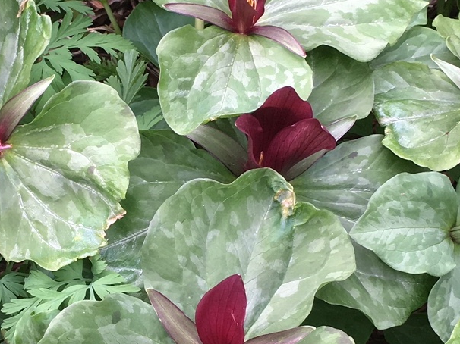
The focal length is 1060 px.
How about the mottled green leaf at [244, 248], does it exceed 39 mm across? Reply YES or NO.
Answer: YES
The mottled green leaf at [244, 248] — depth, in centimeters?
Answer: roughly 49.9 cm
